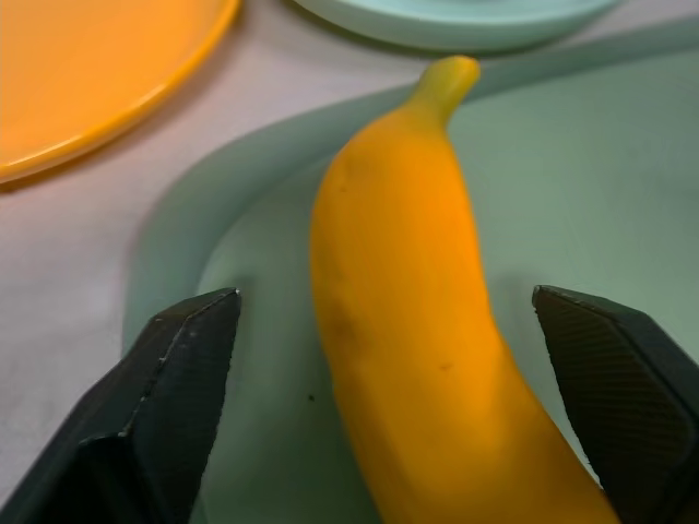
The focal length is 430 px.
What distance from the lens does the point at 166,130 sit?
13.6cm

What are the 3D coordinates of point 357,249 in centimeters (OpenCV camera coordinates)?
(0.2, -0.3, 8.8)

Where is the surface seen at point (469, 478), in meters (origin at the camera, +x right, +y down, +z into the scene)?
(0.020, 0.036, 0.071)

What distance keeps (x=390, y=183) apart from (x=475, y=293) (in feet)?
0.093

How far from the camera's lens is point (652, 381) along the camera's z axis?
6.3 cm

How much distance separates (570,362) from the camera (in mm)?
85

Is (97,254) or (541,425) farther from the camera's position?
(97,254)

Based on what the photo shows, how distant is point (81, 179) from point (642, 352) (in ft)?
0.479

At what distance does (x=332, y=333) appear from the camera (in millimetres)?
87

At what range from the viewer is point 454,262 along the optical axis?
3.44 inches

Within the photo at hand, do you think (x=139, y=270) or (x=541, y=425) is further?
(x=139, y=270)

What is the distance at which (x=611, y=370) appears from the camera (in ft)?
0.237

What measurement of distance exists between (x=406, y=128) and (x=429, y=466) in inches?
2.75

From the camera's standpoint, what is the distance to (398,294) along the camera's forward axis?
8.2 cm

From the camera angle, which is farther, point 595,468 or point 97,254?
point 97,254

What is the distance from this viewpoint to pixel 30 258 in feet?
0.386

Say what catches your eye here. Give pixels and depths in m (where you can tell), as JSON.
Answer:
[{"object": "tray", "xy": [568, 198]}, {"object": "banana", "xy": [422, 326], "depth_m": 0.080}]

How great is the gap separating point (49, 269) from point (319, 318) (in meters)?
0.081
